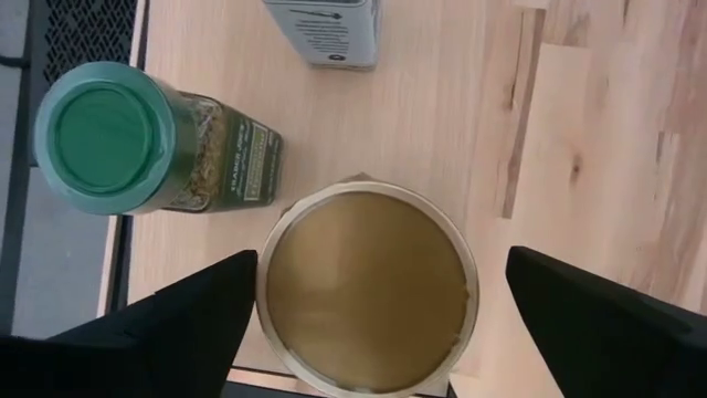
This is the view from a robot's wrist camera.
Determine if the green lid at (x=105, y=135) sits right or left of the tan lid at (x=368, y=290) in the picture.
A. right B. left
B
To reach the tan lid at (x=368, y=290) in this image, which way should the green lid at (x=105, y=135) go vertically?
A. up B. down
B
